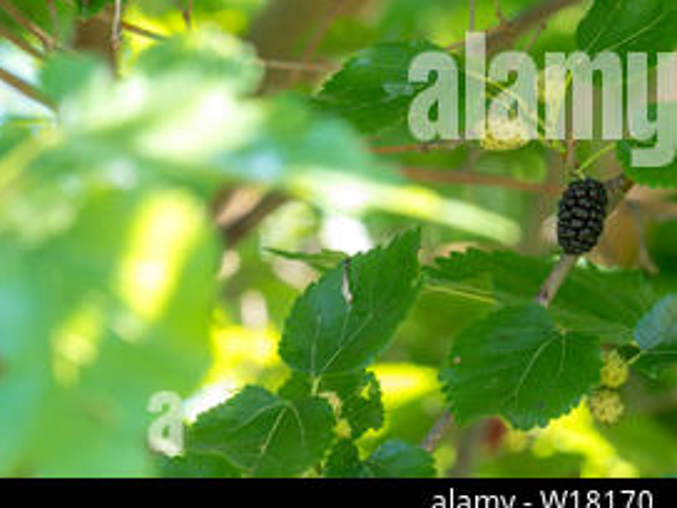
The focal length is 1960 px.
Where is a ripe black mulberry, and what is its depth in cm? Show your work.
Pixel: (581, 215)
Opposite edges: (573, 252), (591, 180)
Apparent size = √((591 − 573)² + (252 − 180)²) = 74 px
True size ≈ 2.1 cm
Distance from the camera = focal length × true size ÷ apparent size = 1960 × 2.1 ÷ 74 = 55.6 cm
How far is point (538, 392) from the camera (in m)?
0.526
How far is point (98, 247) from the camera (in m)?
0.361
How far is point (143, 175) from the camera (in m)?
0.358
